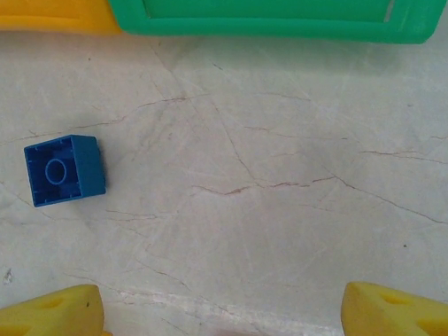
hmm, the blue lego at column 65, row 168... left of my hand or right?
Left
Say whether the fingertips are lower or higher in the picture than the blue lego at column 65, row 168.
Lower
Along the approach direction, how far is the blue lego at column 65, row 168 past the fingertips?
8.7 centimetres
